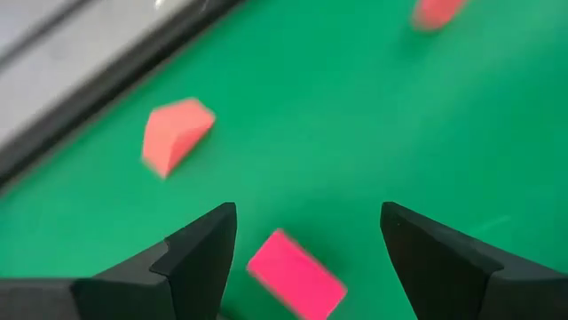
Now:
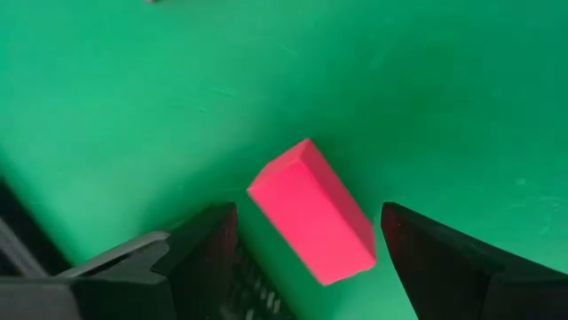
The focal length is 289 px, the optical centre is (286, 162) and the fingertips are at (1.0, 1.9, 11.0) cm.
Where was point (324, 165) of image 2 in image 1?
[296, 244]
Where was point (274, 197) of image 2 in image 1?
[268, 265]
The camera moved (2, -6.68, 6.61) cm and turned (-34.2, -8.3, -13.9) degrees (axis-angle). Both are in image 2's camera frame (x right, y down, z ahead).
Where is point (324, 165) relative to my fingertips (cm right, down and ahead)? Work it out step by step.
Match in image 1: (296, 244)
Lens distortion: small
Without the rotation = (296, 244) rotated by (34.2, 8.3, 13.9) degrees = (341, 73)
Parallax in y = 73 − 165 = -92 px
Pixels from centre = 73 − 162 = -89 px
Depth = (focal length × move down − pixels from centre × move ahead) / parallax = (289 × (-6.68) − (-89) × 6.61) / (-92) = (-1930.52 − (-588.29)) / (-92) = -1342.23 / (-92) = 14.6 cm
Right of the camera = (x − centre x) × depth / focal length = (324 − 286) × 14.6 / 289 = 1.9 cm
Down from the camera = (y − centre y) × depth / focal length = (165 − 162) × 14.6 / 289 = 0.2 cm
From the fingertips = (right, down, depth) − fingertips = (1.9, 0.2, 14.6) − (1.0, 1.9, 11.0) = (0.9, -1.7, 3.6) cm
Between the fingers? no
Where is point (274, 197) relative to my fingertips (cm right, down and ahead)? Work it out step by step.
Match in image 1: (268, 265)
Lens distortion: small
Without the rotation = (268, 265) rotated by (34.2, 8.3, 13.9) degrees = (308, 86)
Parallax in y = 86 − 197 = -111 px
Pixels from centre = 86 − 162 = -76 px
Depth = (focal length × move down − pixels from centre × move ahead) / parallax = (289 × (-6.68) − (-76) × 6.61) / (-111) = (-1930.52 − (-502.36)) / (-111) = -1428.16 / (-111) = 12.9 cm
Right of the camera = (x − centre x) × depth / focal length = (274 − 286) × 12.9 / 289 = -0.5 cm
Down from the camera = (y − centre y) × depth / focal length = (197 − 162) × 12.9 / 289 = 1.6 cm
From the fingertips = (right, down, depth) − fingertips = (-0.5, 1.6, 12.9) − (1.0, 1.9, 11.0) = (-1.5, -0.3, 1.9) cm
Between the fingers? no
